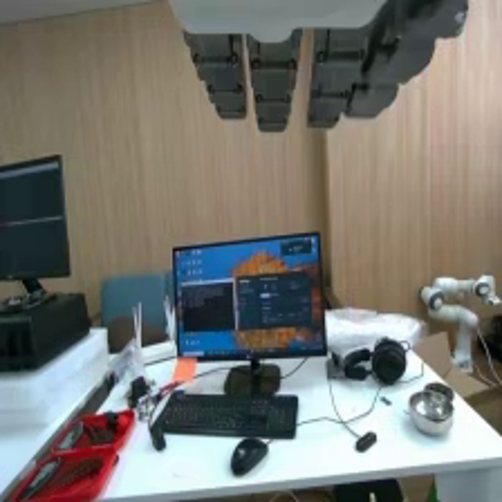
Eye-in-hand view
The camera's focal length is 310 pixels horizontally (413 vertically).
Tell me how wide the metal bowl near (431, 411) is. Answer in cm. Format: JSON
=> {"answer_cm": 10}
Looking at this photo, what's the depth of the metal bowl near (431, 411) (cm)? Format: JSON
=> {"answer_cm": 81}
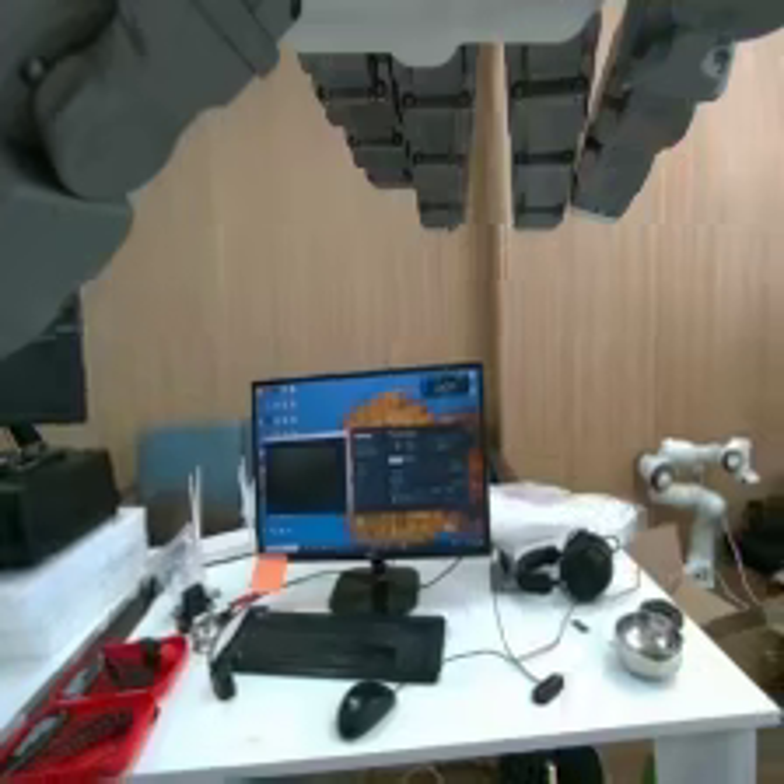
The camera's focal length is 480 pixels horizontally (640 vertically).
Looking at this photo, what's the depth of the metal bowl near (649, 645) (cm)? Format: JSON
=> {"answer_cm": 81}
